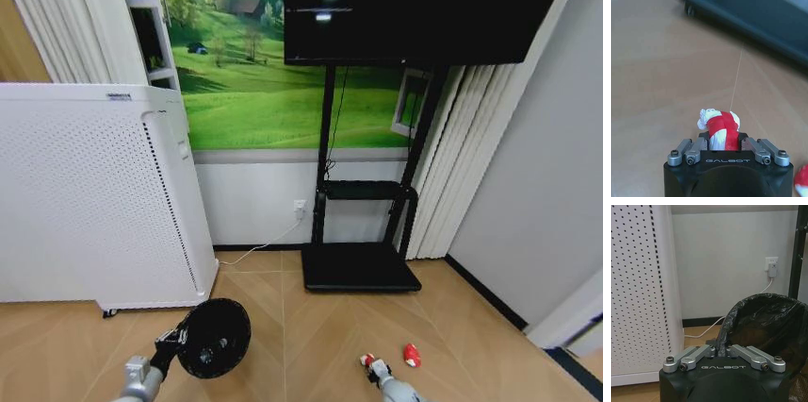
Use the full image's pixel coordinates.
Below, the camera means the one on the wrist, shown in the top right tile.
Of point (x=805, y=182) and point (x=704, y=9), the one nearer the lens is point (x=805, y=182).
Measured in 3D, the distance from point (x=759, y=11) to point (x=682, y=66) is 29.8 cm.
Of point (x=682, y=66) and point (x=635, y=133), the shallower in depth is point (x=635, y=133).
